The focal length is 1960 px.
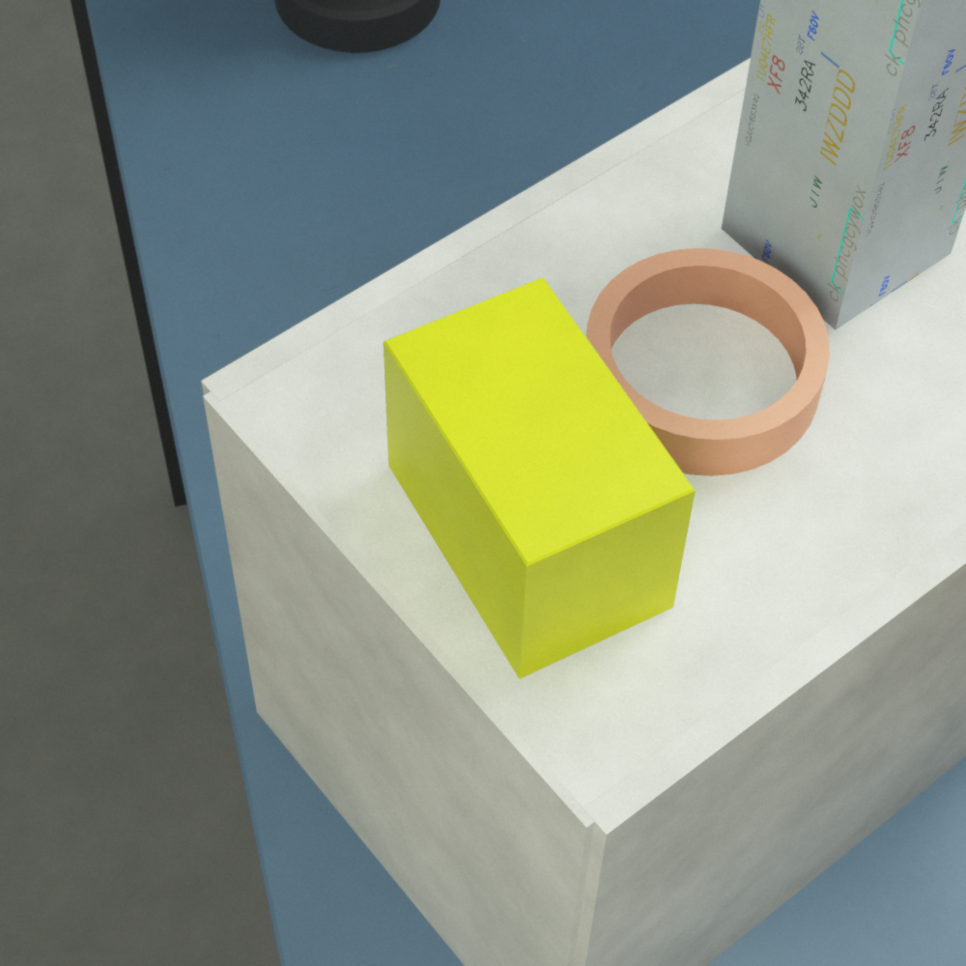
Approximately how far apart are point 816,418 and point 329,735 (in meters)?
0.274

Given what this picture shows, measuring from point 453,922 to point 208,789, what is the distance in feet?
2.988

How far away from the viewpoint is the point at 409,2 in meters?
1.236

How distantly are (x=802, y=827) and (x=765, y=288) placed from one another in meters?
0.240

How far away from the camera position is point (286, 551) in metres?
0.791

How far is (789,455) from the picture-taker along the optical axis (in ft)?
2.490

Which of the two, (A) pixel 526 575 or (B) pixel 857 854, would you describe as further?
(B) pixel 857 854

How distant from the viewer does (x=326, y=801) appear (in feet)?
3.160

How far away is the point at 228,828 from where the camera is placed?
68.75 inches

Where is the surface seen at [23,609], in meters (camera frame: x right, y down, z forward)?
(-0.437, 0.120, 1.870)

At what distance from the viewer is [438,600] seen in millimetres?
720

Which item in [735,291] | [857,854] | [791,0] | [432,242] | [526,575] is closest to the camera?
[526,575]

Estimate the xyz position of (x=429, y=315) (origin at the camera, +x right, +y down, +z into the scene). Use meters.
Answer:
(-0.022, -0.068, 0.795)

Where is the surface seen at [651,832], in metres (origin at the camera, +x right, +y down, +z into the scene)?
(0.060, 0.125, 0.703)

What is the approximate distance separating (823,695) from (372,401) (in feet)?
0.679

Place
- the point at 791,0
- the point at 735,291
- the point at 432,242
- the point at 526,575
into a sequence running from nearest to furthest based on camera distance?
the point at 526,575 < the point at 791,0 < the point at 735,291 < the point at 432,242

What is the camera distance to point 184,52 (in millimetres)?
1254

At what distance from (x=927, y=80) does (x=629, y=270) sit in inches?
5.64

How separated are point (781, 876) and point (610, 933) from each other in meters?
0.156

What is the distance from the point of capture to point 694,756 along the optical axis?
685 millimetres

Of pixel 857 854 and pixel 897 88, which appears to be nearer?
pixel 897 88

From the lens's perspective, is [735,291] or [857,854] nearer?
[735,291]

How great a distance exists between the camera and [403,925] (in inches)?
36.52
